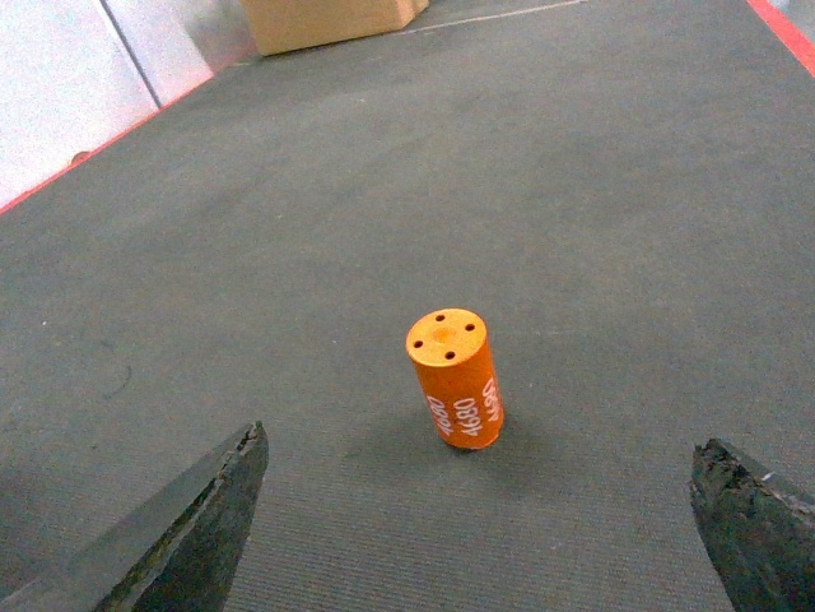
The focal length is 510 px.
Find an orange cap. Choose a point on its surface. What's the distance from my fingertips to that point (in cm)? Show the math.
Where the fingertips would meet: at (461, 433), depth ≈ 10.1 cm
Orange cap: at (448, 344), depth ≈ 27.5 cm
Forward = object depth - fingertip depth = 27.5 - 10.1 = 17.4 cm
Right of the fingertips ≈ 0.9 cm
Down from the fingertips ≈ -0.9 cm
Straight-line distance = sqrt(forward^2 + right^2 + down^2) = sqrt(17.4^2 + 0.9^2 + (-0.9)^2) = 17.4 cm
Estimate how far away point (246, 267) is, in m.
0.55
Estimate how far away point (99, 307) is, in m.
0.56
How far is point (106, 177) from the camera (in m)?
0.93
